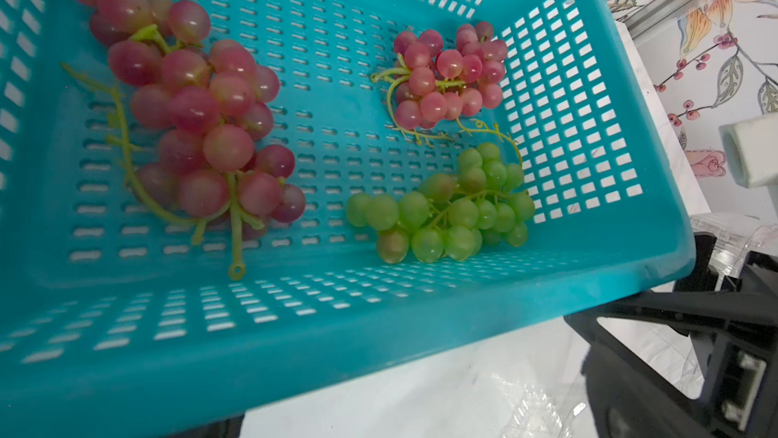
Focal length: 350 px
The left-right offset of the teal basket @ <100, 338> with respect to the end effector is 3 in to the left.
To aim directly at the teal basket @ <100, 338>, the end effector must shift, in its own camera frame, up.
